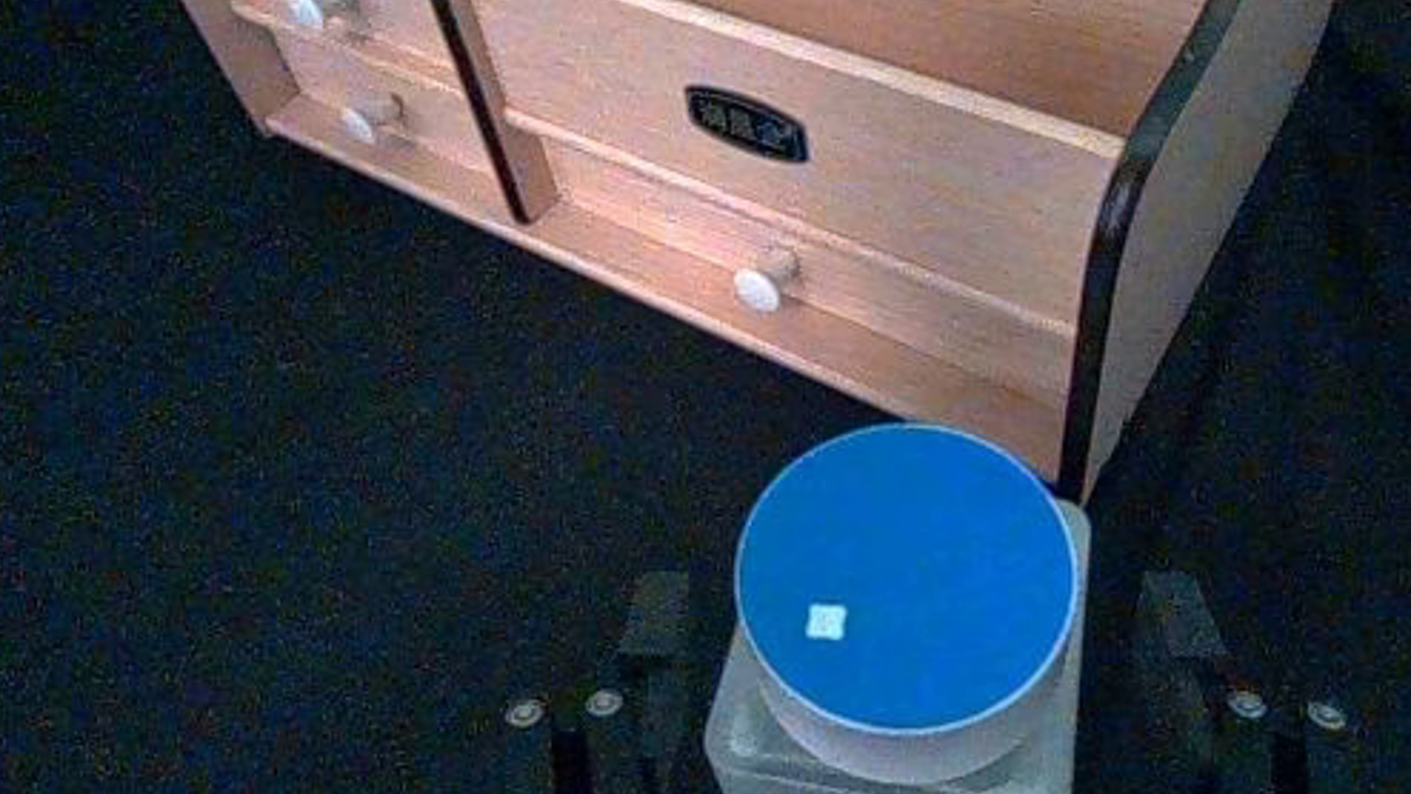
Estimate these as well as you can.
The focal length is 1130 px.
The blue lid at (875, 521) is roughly 0.049 meters across.
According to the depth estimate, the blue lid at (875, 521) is 0.168 meters from the camera.
